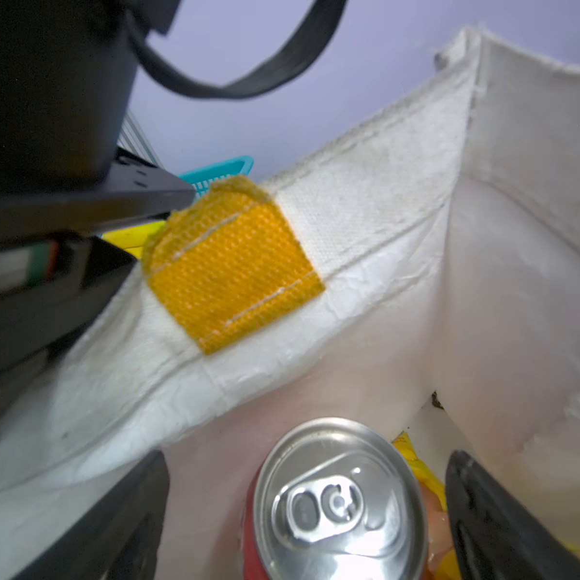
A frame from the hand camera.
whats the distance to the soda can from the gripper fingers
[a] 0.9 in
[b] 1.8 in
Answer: [a] 0.9 in
